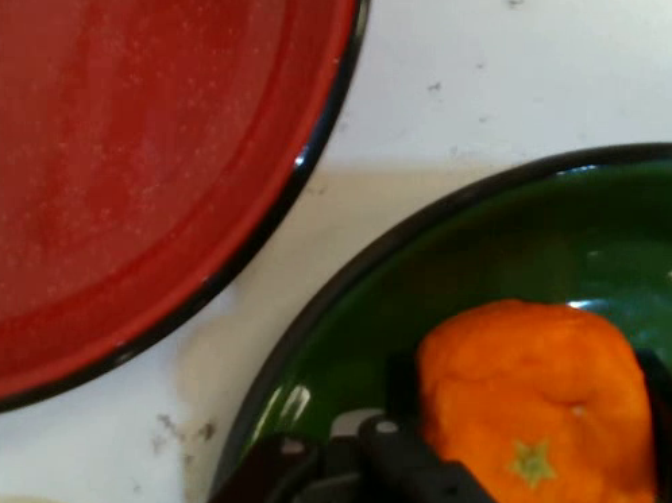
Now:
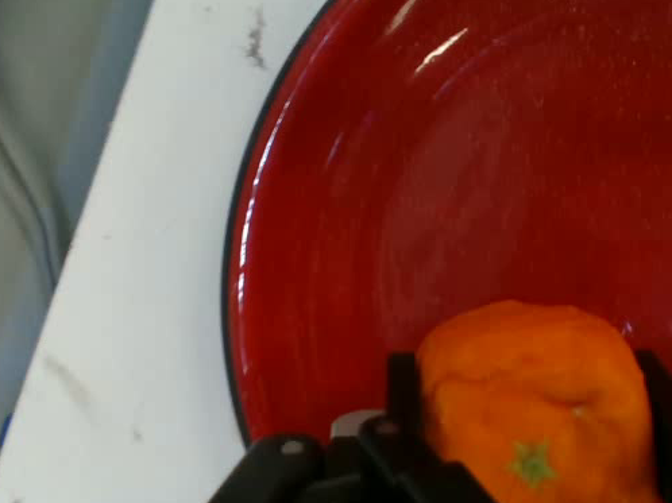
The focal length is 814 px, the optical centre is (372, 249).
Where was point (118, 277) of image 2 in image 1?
out of view
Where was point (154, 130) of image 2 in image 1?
out of view
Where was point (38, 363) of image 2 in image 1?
out of view
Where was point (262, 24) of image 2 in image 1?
out of view
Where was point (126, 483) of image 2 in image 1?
out of view
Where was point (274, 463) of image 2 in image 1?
on the gripper
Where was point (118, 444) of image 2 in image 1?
out of view
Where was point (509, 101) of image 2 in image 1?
out of view
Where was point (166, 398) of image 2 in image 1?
out of view
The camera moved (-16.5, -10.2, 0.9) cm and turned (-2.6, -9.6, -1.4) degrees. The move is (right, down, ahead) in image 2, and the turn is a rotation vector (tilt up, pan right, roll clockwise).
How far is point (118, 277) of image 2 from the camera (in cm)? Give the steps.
Match in image 1: out of view, so can't triangulate
Depth by eye: about 28.0 cm
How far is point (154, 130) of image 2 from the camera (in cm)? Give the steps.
Match in image 1: out of view, so can't triangulate
Depth by eye: about 27.8 cm
